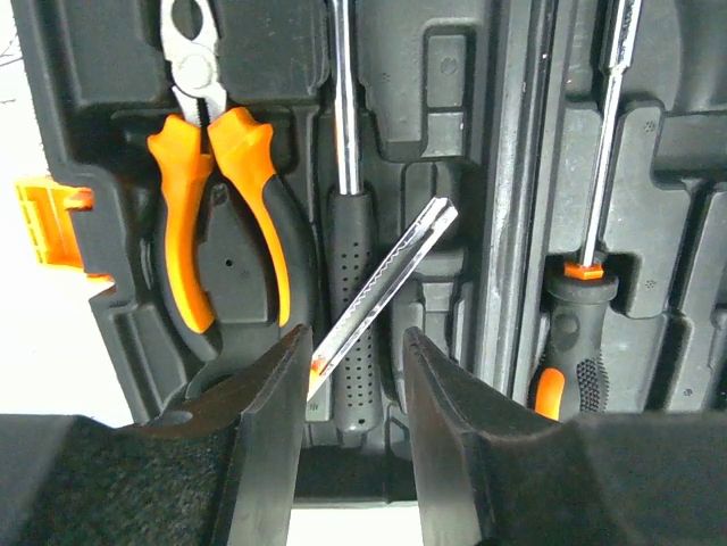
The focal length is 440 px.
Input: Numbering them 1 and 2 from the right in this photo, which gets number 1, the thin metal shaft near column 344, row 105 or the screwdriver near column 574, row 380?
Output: The screwdriver
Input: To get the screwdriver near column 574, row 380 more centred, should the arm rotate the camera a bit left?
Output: No
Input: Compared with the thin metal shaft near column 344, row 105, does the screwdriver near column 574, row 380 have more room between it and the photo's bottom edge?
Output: No
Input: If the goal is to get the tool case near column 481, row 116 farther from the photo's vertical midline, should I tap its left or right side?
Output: Left
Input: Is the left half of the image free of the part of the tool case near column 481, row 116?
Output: Yes
